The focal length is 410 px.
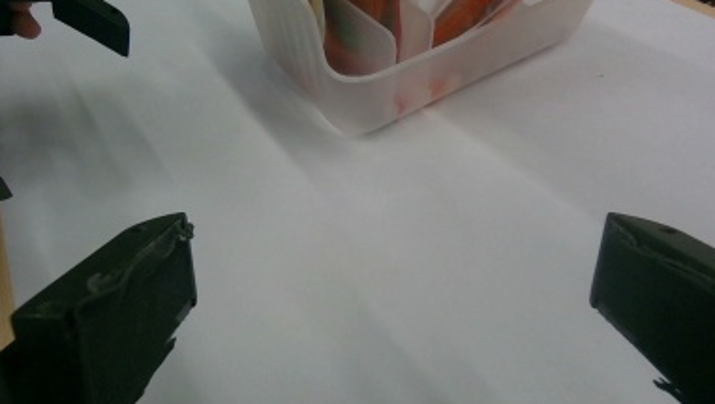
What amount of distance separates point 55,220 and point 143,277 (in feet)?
0.668

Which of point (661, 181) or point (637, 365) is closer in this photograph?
point (637, 365)

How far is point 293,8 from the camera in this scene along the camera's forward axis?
0.672 feet

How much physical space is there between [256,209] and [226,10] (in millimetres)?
221

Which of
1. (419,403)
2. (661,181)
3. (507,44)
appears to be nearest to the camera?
(419,403)

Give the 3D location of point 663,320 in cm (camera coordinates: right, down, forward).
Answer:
(5.4, 2.1, 7.2)

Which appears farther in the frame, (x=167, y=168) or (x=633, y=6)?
(x=633, y=6)

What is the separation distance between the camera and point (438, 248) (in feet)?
0.680

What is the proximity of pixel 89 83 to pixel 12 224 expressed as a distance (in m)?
0.123

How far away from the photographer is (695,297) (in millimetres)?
66

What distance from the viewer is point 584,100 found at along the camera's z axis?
0.883 feet

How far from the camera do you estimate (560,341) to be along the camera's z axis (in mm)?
178

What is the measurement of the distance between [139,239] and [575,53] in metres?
0.323

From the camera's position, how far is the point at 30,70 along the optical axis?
0.308 m

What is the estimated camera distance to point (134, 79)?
298 mm

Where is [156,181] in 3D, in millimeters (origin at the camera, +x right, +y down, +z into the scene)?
(-118, -12, 239)

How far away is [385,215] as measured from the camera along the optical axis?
221mm

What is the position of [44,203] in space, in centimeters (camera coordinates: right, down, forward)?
(-18.0, 0.1, 23.1)

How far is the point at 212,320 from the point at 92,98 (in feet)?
0.658

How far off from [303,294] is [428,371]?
0.067m

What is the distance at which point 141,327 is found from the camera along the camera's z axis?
2.65 inches

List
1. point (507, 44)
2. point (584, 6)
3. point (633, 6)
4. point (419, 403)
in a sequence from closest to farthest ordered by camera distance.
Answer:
point (419, 403)
point (507, 44)
point (584, 6)
point (633, 6)

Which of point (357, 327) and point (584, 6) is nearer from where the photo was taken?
point (357, 327)
